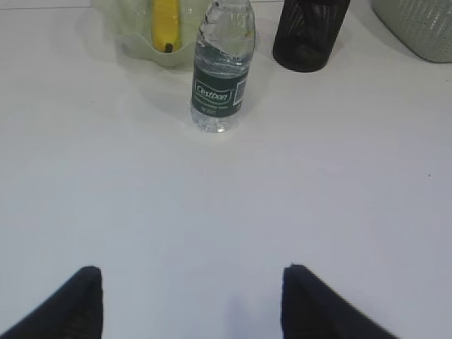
Input: wrist cam: the bottle above or below the jaws' center line, how far
Output: 32 mm up
Input: How far in front of the end effector tip, along its axis, is the bottle?
Output: 330 mm
Input: Looking at the image, is the bottle situated on the gripper's left or right?
Output: right
